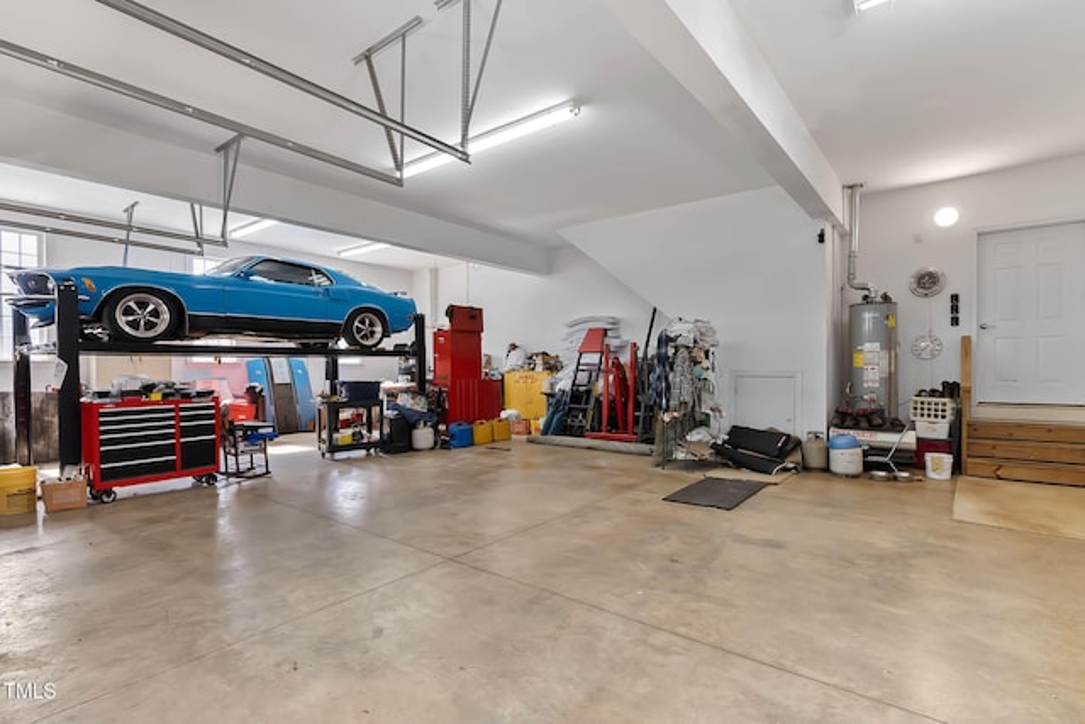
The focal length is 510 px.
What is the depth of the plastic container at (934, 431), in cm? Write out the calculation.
Edge pixels: (914, 428), (949, 429)
True size ≈ 37.0 cm
Size in the image = √((949 - 914)² + (429 - 428)²) = 35 px
Depth = focal length × true size / size in the image = 510 × 37.0 / 35 = 539.1 cm
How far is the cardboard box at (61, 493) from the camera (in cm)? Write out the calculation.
Edge pixels: (40, 495), (87, 495)
True size ≈ 39.2 cm
Size in the image = 87 - 40 = 47 px
Depth = focal length × true size / size in the image = 510 × 39.2 / 47 = 425.4 cm
